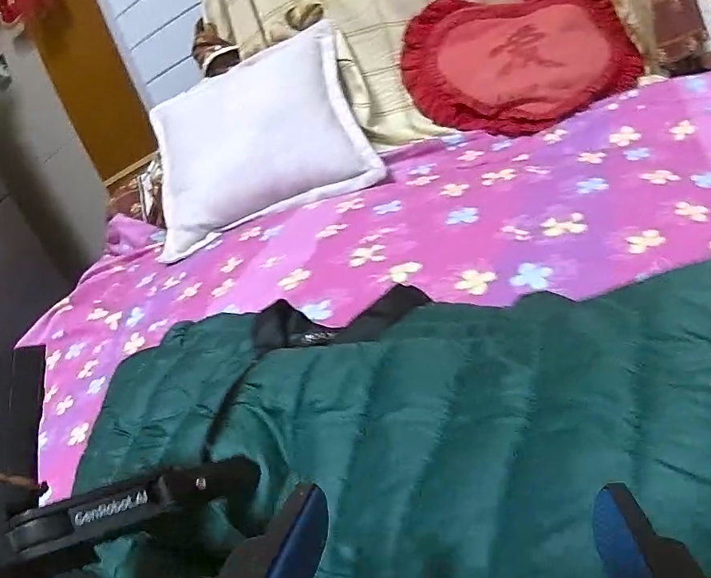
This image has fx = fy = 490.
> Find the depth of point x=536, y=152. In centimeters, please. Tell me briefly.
Estimated at 69cm.
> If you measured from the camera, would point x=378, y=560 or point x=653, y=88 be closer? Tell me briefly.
Going with point x=378, y=560.
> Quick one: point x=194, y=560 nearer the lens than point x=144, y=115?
Yes.
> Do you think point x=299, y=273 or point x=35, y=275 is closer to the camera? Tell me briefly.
Going with point x=299, y=273.
